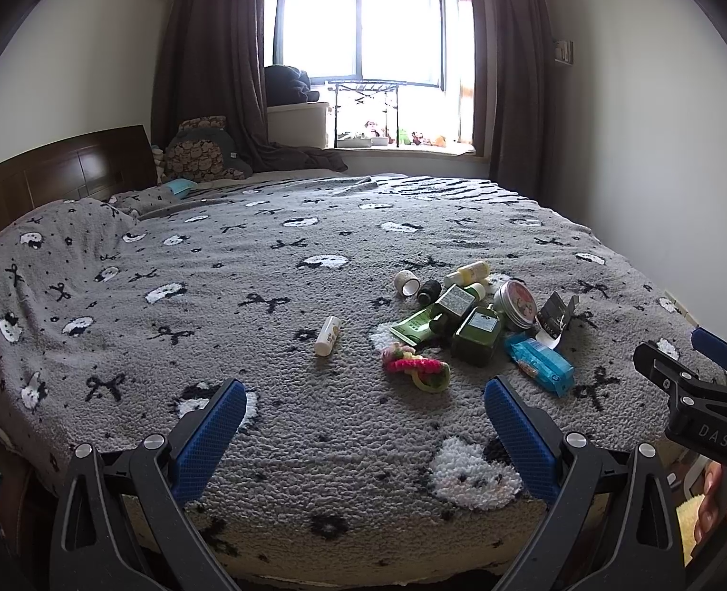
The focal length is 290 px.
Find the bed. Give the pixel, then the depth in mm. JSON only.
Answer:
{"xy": [282, 448], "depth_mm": 222}

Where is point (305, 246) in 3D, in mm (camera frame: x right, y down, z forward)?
(-122, -102, 601)

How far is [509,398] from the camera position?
0.092m

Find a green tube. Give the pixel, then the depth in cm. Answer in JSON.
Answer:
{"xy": [411, 327], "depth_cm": 35.5}

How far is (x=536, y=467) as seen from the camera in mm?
65

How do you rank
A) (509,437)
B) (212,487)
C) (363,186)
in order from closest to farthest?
(509,437)
(212,487)
(363,186)

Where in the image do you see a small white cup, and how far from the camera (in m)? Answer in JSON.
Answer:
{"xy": [408, 282], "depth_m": 0.421}

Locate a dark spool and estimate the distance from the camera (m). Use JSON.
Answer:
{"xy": [430, 290], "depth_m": 0.396}

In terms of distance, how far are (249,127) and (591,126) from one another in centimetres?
200.6

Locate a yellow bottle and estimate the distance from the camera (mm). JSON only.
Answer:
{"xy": [470, 272], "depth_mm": 444}

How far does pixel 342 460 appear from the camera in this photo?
0.215 metres

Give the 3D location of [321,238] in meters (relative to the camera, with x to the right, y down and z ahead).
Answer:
(-0.092, -0.125, 0.630)

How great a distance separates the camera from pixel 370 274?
48.5 centimetres

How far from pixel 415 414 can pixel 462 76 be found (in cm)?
225.5

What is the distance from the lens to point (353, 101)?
1908mm

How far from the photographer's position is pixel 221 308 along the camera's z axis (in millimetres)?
412

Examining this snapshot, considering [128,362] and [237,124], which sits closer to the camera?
[128,362]

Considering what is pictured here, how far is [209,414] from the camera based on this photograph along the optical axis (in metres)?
0.082

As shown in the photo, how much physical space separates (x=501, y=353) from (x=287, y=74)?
6.165 ft

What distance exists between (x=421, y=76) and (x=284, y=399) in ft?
8.577

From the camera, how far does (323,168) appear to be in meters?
1.571

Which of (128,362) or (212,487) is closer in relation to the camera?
(212,487)
